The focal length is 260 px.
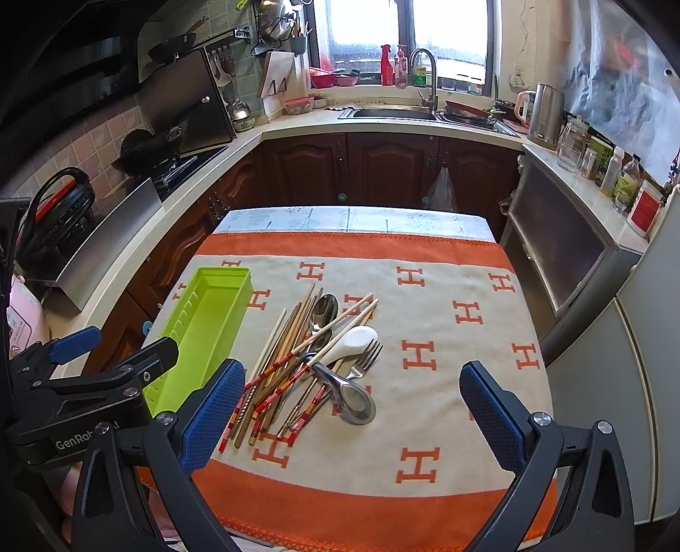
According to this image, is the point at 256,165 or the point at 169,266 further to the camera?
the point at 256,165

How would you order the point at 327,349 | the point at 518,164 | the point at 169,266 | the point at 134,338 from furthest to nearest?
the point at 518,164 → the point at 169,266 → the point at 134,338 → the point at 327,349

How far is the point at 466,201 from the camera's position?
101.5cm

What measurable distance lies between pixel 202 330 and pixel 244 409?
0.535ft

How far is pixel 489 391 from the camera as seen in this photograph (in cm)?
8.4

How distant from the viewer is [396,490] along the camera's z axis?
0.750ft

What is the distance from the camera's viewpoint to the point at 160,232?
1.560 ft

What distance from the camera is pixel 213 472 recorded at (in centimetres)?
23.8

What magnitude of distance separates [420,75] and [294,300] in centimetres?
141.3

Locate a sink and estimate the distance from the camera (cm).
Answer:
(399, 113), 100.4 cm

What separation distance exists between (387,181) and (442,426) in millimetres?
962

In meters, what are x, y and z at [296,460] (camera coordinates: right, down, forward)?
(-0.064, 0.199, 0.257)

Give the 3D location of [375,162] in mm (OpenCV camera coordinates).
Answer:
(97, -515, 952)

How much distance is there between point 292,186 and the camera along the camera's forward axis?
1.069m

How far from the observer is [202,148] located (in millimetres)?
855

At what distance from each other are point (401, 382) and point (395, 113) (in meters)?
1.173

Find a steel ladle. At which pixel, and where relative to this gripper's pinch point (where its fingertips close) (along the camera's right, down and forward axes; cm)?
(355, 401), offset (0.3, 9.1, 15.5)

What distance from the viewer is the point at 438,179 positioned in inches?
37.36

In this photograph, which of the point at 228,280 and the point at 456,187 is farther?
the point at 456,187
